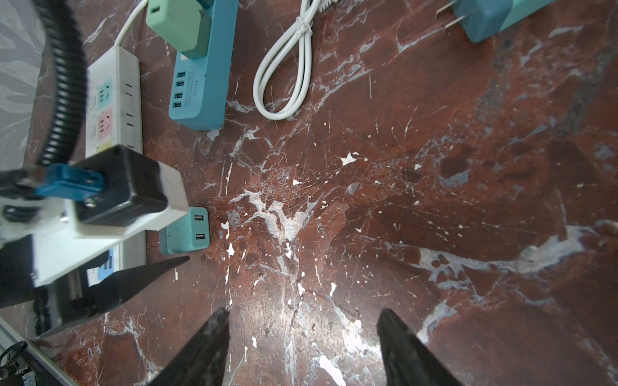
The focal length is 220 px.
Q: If the image is revealed gradually from the bottom up, which of the teal power block at (198, 98) or the teal plug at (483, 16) appears first?
A: The teal power block
Q: Which way would a fan aimed from the teal power block at (198, 98) at the teal plug push the air, right or left as seen by the camera?
A: Right
Q: After rotating the photo 90 degrees counterclockwise, is the teal plug higher or lower than the white power strip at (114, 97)?
A: Higher
Q: Flicking between left and right images of a stereo camera here, which would appear to jump more: the teal plug or the teal power block at (198, 98)?
A: The teal plug
Q: If the camera had to dodge the white power strip, which way should it dodge, left or right?
A: Right
Q: If something moved straight from the lens to each object at the same pace, which trip, to the teal plug or the white power strip, would be quicker?
A: The teal plug
